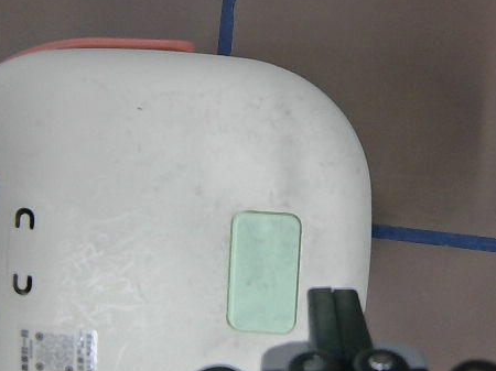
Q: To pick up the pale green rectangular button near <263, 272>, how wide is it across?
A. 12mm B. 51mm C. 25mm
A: C
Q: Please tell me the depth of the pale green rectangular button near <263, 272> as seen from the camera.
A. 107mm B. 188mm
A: B
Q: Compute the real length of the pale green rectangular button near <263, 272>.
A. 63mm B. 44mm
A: B
